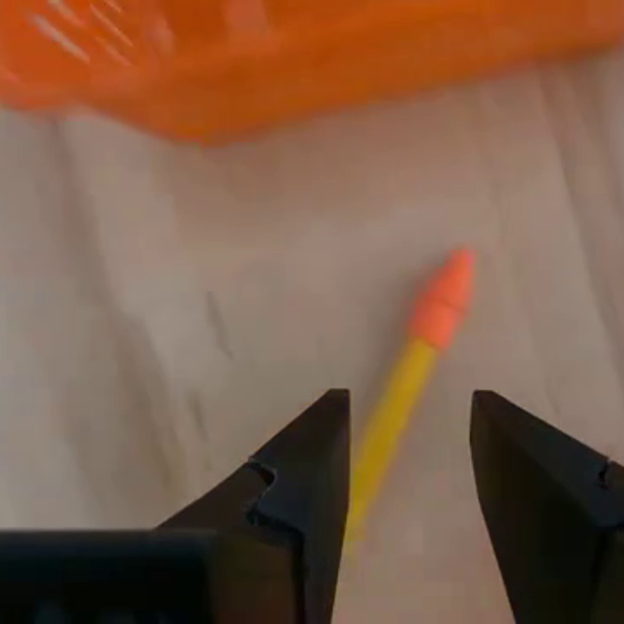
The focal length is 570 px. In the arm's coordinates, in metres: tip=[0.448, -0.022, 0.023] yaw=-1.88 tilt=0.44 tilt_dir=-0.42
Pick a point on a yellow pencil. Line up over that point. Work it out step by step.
Yellow pencil: at (442, 304)
Spot straight below the gripper: (405, 402)
Offset right in the picture ≈ 0.009 m
Offset up in the picture ≈ 0.023 m
Picture right, in the arm's axes = (cos(yaw), sin(yaw)) = (cos(-1.88), sin(-1.88)) = (-0.304, -0.953)
Picture up, in the arm's axes = (-sin(yaw), cos(yaw)) = (0.953, -0.304)
Move = offset right * picture right + offset up * picture up = 0.009 * (-0.304, -0.953) + 0.023 * (0.953, -0.304) = (0.019, -0.016) m
Goal = tip + move = (0.448, -0.022) + (0.019, -0.016) = (0.467, -0.038) m
Length of the move = sqrt(0.019^2 + (-0.016)^2) = 0.025 m
Lined up to begin with (within 0.02 m)? 0.025 >= 0.02, so no
